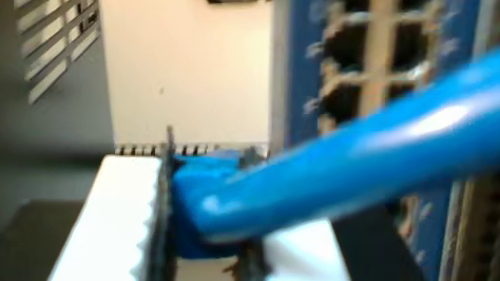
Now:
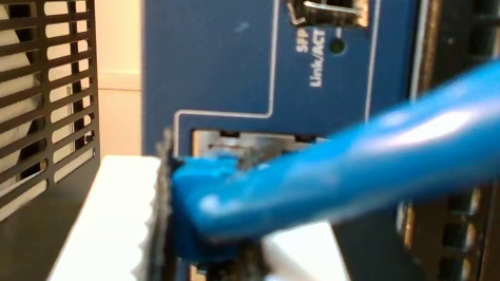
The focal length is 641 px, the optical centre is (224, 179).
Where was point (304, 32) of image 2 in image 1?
out of view
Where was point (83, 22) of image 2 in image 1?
out of view
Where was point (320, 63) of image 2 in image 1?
out of view
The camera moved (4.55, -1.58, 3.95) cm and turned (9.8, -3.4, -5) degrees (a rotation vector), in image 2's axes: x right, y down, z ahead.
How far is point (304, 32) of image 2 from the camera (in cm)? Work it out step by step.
Same point in image 1: out of view, so can't triangulate
Depth by eye ~ 11.4 cm
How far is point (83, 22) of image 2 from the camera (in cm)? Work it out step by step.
Same point in image 1: out of view, so can't triangulate
Depth by eye ~ 55.1 cm
